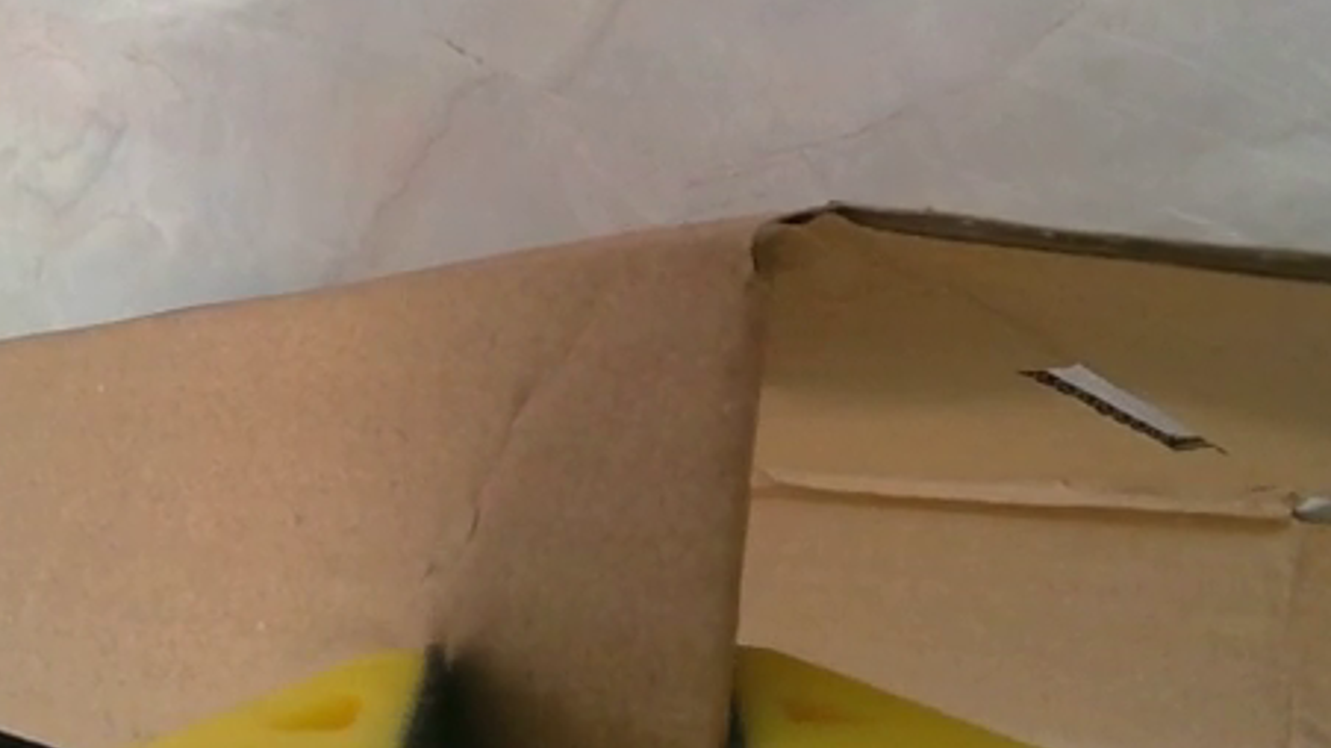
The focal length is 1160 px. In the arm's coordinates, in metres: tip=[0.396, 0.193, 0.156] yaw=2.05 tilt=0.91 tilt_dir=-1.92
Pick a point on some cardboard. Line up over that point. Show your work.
Cardboard: at (596, 410)
Spot straight below the gripper: (570, 711)
Offset right in the image ≈ 0.009 m
Offset up in the image ≈ 0.024 m
Image right, in the arm's axes = (cos(yaw), sin(yaw)) = (cos(2.05), sin(2.05)) = (-0.461, 0.887)
Image up, in the arm's axes = (-sin(yaw), cos(yaw)) = (-0.887, -0.461)
Move = offset right · image right + offset up · image up = 0.009 · (-0.461, 0.887) + 0.024 · (-0.887, -0.461) = (-0.025, -0.003) m
New position = tip + move = (0.396, 0.193) + (-0.025, -0.003) = (0.371, 0.190) m
Distance to move = √((-0.025)² + (-0.003)²) = 0.025 m
Lined up before the move (within 0.02 m)? 0.025 ≥ 0.02, so no
